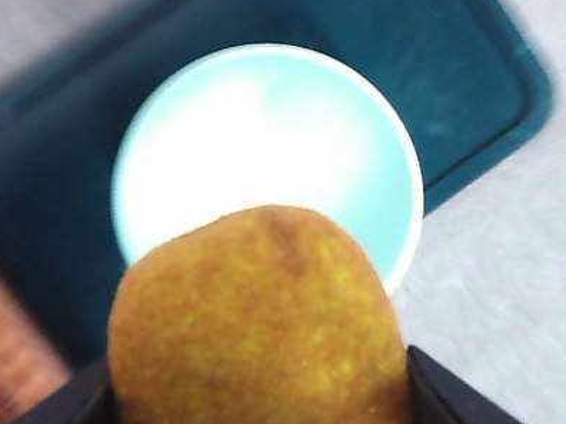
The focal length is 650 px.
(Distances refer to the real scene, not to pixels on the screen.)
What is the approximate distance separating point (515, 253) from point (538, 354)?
0.170 ft

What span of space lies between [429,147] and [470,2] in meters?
0.072

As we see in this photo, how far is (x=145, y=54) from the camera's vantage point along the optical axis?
29.9 centimetres

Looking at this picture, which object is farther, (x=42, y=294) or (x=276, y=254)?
(x=42, y=294)

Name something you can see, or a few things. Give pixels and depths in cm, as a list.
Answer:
- golden oval fruit (263, 384): 9.8 cm
- empty bowl (269, 139): 30.1 cm

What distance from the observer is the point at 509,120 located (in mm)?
318

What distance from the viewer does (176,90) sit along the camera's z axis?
0.826 feet

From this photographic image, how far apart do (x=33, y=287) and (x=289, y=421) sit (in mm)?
226

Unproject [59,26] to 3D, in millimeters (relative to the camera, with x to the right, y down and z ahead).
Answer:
(-103, -85, 296)

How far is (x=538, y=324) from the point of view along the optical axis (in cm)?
32.7

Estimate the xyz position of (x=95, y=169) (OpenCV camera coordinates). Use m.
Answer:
(-0.086, -0.020, 0.296)

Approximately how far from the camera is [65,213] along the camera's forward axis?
0.964 ft

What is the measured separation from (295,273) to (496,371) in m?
0.252

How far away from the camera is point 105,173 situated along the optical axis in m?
0.297

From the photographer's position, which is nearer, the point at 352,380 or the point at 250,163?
the point at 352,380

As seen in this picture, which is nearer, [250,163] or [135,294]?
[135,294]

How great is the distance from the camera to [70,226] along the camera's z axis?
0.294m

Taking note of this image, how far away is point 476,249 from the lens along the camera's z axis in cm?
32.2
